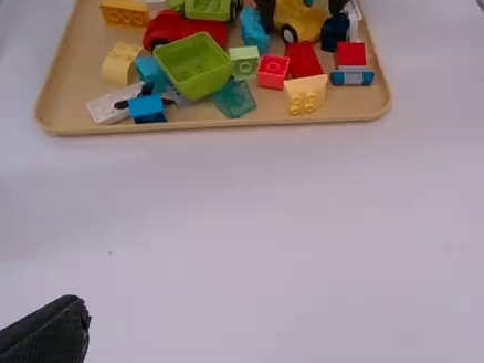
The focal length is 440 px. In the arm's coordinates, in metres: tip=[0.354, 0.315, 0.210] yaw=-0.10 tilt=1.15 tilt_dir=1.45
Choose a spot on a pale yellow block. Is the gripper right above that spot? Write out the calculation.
Pale yellow block: at (306, 94)
Going straight down, the gripper lands: below the image
Offset right in the image ≈ 0.018 m
Offset up in the image ≈ 0.307 m
Image right, in the arm's axes = (cos(yaw), sin(yaw)) = (cos(-0.10), sin(-0.10)) = (0.995, -0.100)
Image up, in the arm's axes = (-sin(yaw), cos(yaw)) = (0.100, 0.995)
Move = offset right × image right + offset up × image up = 0.018 × (0.995, -0.100) + 0.307 × (0.100, 0.995) = (0.049, 0.304) m
Goal = tip + move = (0.354, 0.315) + (0.049, 0.304) = (0.403, 0.619) m
Distance to move = √(0.049² + 0.304²) = 0.308 m
Lined up (within 0.02 m)? 0.308 ≥ 0.02, so no
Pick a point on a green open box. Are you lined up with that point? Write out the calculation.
Green open box: at (195, 66)
Going straight down, the gripper lands: below the image
Offset right in the image ≈ -0.103 m
Offset up in the image ≈ 0.347 m
Image right, in the arm's axes = (cos(yaw), sin(yaw)) = (cos(-0.10), sin(-0.10)) = (0.995, -0.100)
Image up, in the arm's axes = (-sin(yaw), cos(yaw)) = (0.100, 0.995)
Move = offset right × image right + offset up × image up = -0.103 × (0.995, -0.100) + 0.347 × (0.100, 0.995) = (-0.068, 0.356) m
Goal = tip + move = (0.354, 0.315) + (-0.068, 0.356) = (0.286, 0.671) m
Distance to move = √((-0.068)² + 0.356²) = 0.362 m
Lined up (within 0.02 m)? 0.362 ≥ 0.02, so no
